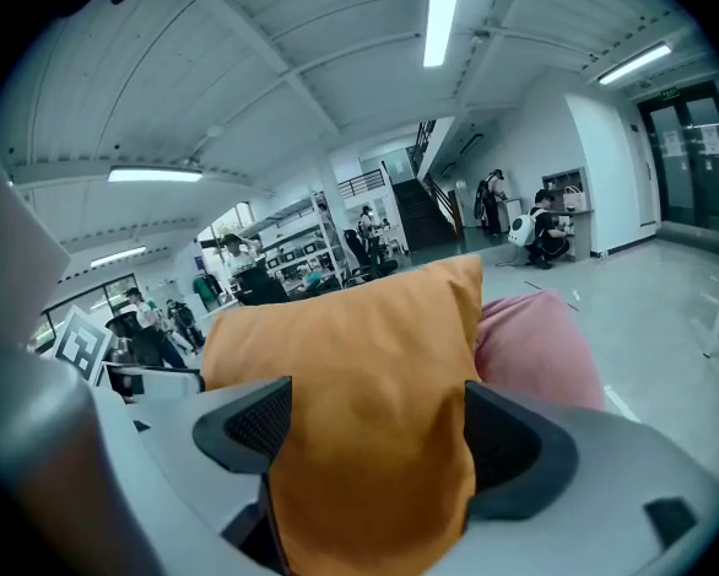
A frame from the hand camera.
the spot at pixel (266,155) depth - 249.1 cm
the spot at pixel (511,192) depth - 292.9 cm
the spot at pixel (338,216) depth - 288.8 cm
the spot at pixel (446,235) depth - 455.0 cm
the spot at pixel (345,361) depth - 13.5 cm
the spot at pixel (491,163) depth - 317.6 cm
